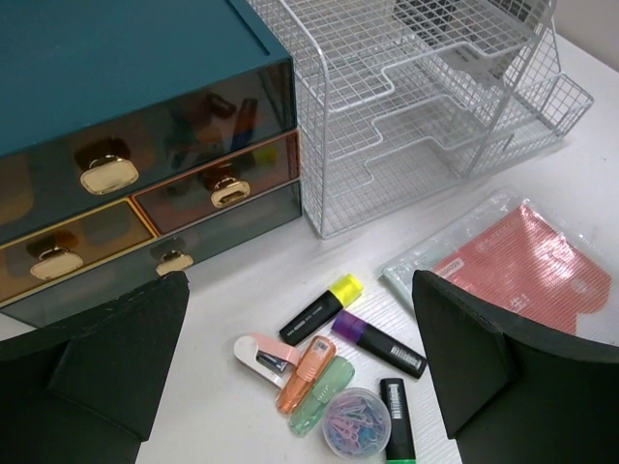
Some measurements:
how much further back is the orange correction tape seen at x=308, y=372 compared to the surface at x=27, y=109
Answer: 4.6 inches
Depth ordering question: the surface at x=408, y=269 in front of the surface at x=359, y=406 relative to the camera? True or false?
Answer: false
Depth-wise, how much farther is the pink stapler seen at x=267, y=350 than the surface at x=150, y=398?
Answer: 10.6 inches
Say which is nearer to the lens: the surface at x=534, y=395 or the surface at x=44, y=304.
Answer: the surface at x=534, y=395
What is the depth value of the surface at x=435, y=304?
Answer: 4.8 inches
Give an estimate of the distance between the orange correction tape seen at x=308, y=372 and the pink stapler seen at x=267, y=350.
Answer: 1.9 inches
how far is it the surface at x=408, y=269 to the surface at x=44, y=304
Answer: 15.5 inches
